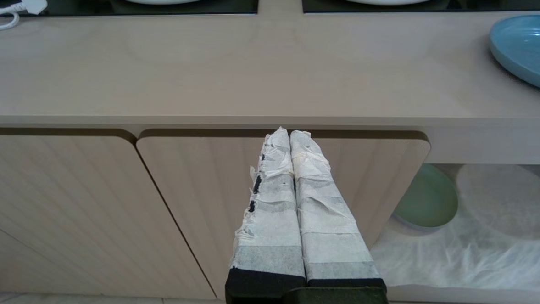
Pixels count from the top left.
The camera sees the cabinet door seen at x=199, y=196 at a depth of 50.8 centimeters.
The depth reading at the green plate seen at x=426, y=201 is 77.8 centimeters.
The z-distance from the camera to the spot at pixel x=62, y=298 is 107.8 centimeters.
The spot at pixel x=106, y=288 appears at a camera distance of 97.2 centimeters.
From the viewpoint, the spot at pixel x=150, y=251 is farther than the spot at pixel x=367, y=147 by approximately 30.3 centimeters.
